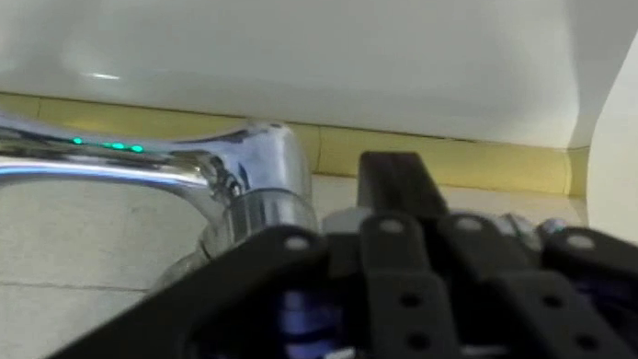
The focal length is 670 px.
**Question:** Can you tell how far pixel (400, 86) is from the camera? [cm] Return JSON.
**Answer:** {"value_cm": 41.0}

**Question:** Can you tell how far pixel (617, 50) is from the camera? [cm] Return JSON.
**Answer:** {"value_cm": 40.0}

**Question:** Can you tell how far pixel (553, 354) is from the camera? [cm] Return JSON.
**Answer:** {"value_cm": 9.1}

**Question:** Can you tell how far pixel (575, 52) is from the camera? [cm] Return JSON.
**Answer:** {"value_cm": 40.4}

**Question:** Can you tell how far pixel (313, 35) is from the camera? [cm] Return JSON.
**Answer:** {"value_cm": 38.1}

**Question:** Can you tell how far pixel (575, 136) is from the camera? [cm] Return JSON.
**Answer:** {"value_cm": 42.7}

